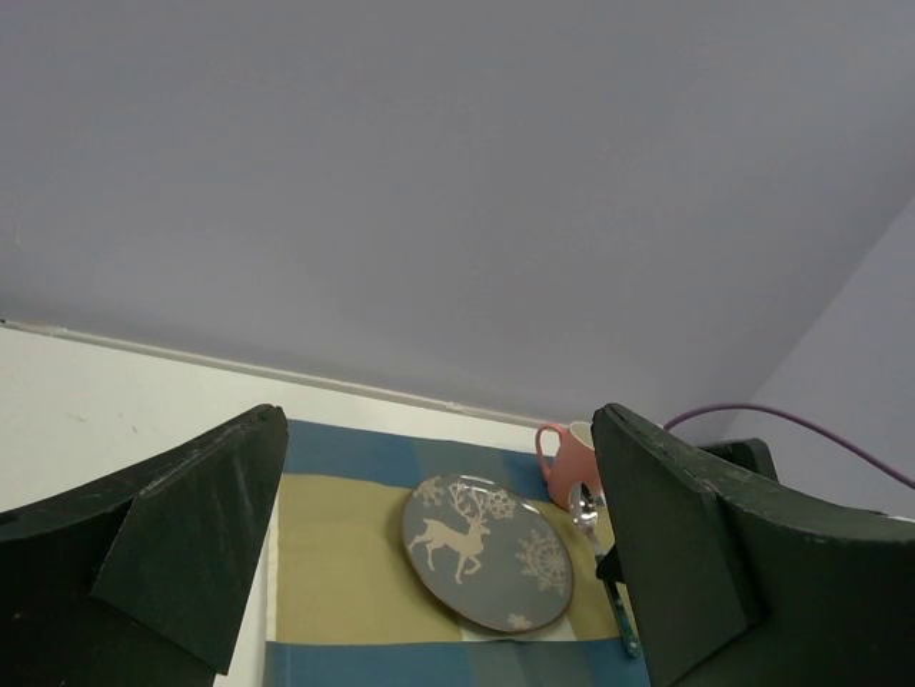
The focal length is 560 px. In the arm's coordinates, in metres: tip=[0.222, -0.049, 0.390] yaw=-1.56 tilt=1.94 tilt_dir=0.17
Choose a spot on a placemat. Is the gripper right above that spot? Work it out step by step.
Placemat: pixel (353, 619)
Going straight down, the gripper lands: below the image
Error right in the image: about 0.052 m
Error up in the image: about 0.209 m
Image right, in the arm's axes = (cos(yaw), sin(yaw)) = (cos(-1.56), sin(-1.56)) = (0.011, -1.000)
Image up, in the arm's axes = (-sin(yaw), cos(yaw)) = (1.000, 0.011)
Move = error right * image right + error up * image up = 0.052 * (0.011, -1.000) + 0.209 * (1.000, 0.011) = (0.210, -0.050) m
New position = tip + move = (0.222, -0.049) + (0.210, -0.050) = (0.432, -0.099) m
Length of the move = sqrt(0.210^2 + (-0.050)^2) = 0.216 m
Lined up (within 0.02 m)? 0.216 >= 0.02, so no
